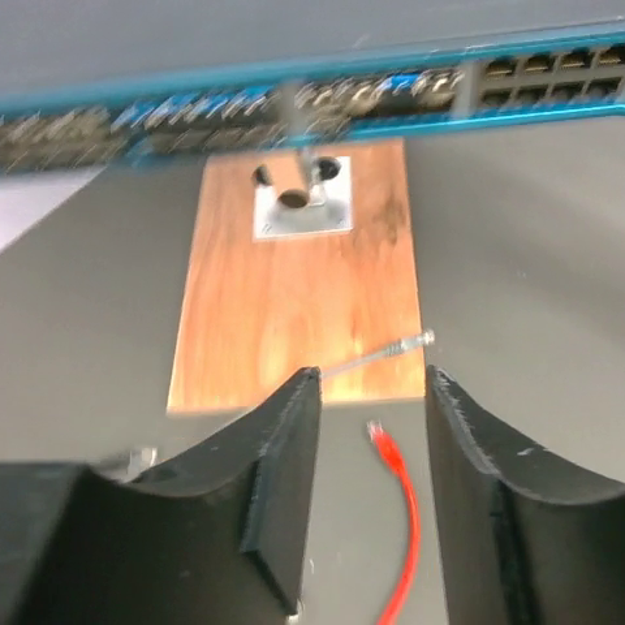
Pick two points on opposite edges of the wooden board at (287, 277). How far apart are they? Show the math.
True size: about 22.2 cm
Edges: (185, 288), (414, 265)
Apparent size = sqrt((414 - 185)^2 + (288 - 265)^2) = 230 px
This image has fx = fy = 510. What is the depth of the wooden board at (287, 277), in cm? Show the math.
Depth = focal length * true size / apparent size = 510 * 22.2 / 230 = 49.2 cm
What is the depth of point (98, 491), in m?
0.040
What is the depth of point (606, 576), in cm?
3.9
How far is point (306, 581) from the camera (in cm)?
37.2
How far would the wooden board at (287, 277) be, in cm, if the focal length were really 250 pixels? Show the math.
Depth = focal length * true size / apparent size = 250 * 22.2 / 230 = 24.1 cm
